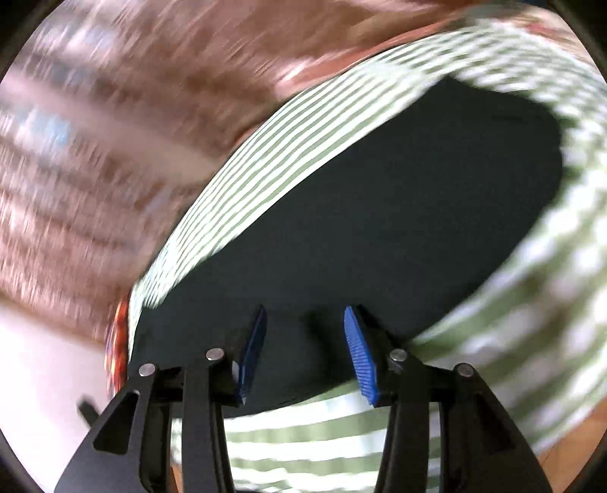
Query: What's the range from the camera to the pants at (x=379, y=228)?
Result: 152 millimeters
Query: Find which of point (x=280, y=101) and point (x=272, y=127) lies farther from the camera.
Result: Point (x=280, y=101)
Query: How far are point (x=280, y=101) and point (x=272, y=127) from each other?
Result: 117 millimeters
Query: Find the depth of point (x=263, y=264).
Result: 208 millimeters
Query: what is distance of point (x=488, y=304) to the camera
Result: 89 millimeters
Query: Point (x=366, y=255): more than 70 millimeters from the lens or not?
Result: Yes
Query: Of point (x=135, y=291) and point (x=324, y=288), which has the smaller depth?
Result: Point (x=324, y=288)
